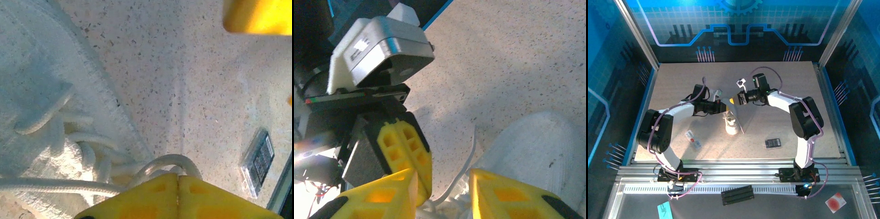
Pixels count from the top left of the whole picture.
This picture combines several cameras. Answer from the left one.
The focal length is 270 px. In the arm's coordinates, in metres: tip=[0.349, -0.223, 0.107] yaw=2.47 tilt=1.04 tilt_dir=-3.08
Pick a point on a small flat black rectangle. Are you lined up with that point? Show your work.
Small flat black rectangle: pixel (259, 160)
Going straight down, the gripper lands at: (108, 177)
Offset right in the image ≈ 0.281 m
Offset up in the image ≈ -0.018 m (measured parallel to the ground, though from here the point appears above the landing spot)
Image right, in the arm's axes = (cos(yaw), sin(yaw)) = (cos(2.47), sin(2.47)) = (-0.783, 0.622)
Image up, in the arm's axes = (-sin(yaw), cos(yaw)) = (-0.622, -0.783)
Move = offset right × image right + offset up × image up = 0.281 × (-0.783, 0.622) + (-0.018) × (-0.622, -0.783) = (-0.209, 0.189) m
New position = tip + move = (0.349, -0.223) + (-0.209, 0.189) = (0.140, -0.034) m
Length of the move = √((-0.209)² + 0.189²) = 0.282 m
Lined up (within 0.02 m)? 0.282 ≥ 0.02, so no
